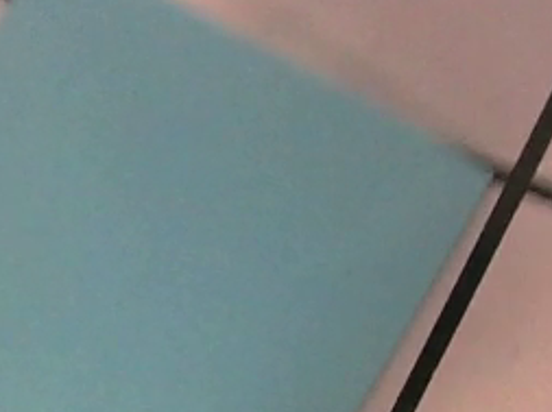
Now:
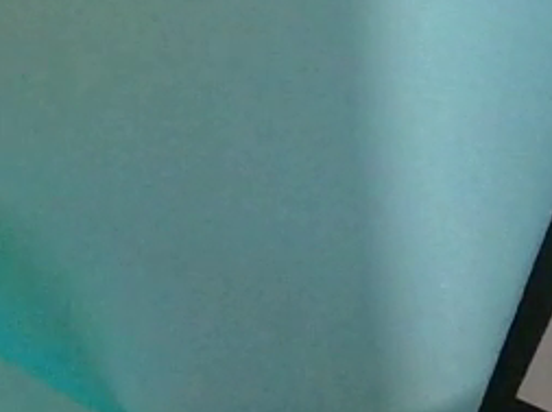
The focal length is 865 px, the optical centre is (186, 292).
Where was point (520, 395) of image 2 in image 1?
out of view
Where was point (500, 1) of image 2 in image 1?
out of view
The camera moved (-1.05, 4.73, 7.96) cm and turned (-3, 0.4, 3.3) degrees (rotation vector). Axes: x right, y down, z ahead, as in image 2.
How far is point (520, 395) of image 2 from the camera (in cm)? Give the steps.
Same point in image 1: out of view, so can't triangulate
Depth: about 8.7 cm
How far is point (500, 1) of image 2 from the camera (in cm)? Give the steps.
Same point in image 1: out of view, so can't triangulate
Depth: about 9.1 cm
